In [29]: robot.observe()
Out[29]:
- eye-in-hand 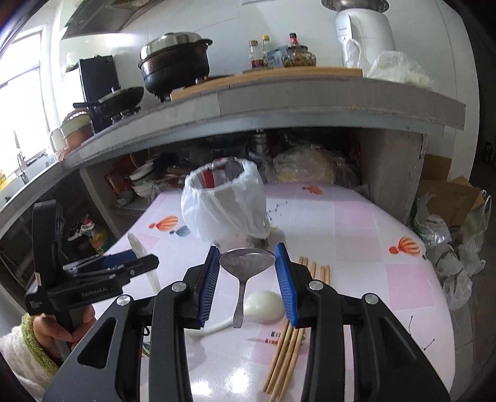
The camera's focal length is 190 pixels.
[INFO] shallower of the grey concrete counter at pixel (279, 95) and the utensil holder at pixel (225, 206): utensil holder
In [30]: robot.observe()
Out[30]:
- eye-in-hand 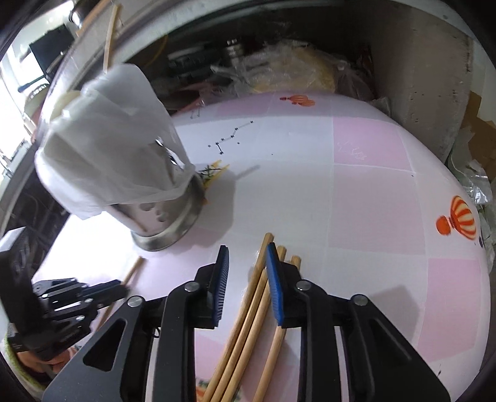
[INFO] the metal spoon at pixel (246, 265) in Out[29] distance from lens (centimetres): 11.9
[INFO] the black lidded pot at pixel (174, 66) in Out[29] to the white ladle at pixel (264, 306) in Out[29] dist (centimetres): 73.2
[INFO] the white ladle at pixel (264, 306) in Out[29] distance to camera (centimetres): 24.9
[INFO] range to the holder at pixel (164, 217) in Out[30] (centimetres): 18.2
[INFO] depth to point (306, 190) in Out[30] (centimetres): 18.2
